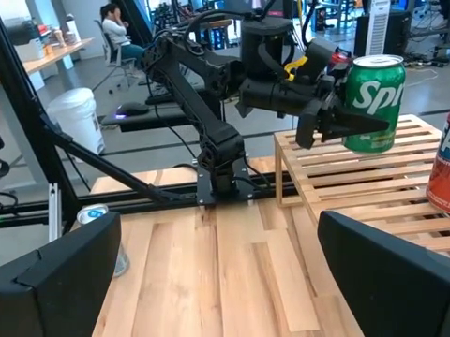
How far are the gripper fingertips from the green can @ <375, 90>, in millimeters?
about 347 millimeters
